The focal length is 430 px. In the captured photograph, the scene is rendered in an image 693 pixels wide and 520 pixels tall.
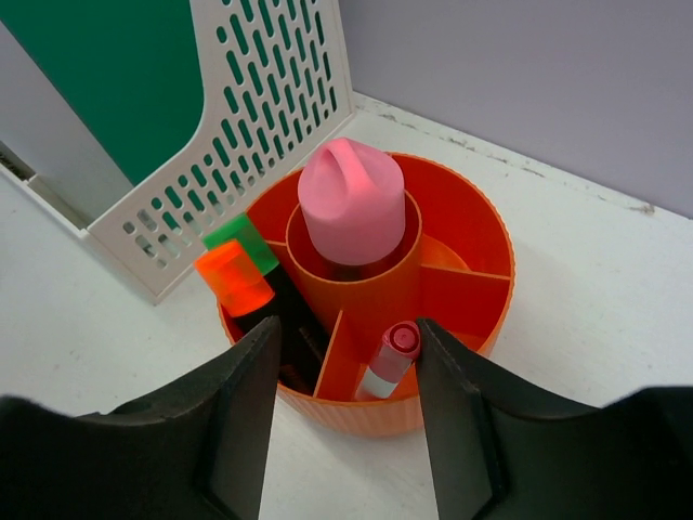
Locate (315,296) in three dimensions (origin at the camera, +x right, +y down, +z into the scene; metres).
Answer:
(-0.017, 0.016, 0.199)

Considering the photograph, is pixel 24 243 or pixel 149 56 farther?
pixel 24 243

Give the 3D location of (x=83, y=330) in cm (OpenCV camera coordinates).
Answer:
(-20.5, 5.2, 32.3)

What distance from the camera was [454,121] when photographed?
383mm

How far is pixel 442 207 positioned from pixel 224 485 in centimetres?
21.2

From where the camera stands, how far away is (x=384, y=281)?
0.179 m

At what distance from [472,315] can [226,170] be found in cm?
21.2

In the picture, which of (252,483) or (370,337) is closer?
(252,483)

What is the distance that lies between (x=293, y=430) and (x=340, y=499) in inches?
1.89

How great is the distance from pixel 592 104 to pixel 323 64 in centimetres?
20.6

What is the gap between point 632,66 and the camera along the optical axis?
259 mm

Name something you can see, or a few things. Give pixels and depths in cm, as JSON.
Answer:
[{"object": "pink-capped marker", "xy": [390, 355], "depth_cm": 13.5}, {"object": "pink-topped bottle", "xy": [355, 212], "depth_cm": 15.5}]

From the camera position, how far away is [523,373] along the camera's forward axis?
261 millimetres

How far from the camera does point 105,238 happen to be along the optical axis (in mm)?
268

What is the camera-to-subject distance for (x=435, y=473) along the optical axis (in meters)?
0.107

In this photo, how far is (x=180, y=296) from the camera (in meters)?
0.328

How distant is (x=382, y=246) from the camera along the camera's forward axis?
17.3 cm

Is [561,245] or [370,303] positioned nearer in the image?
[370,303]
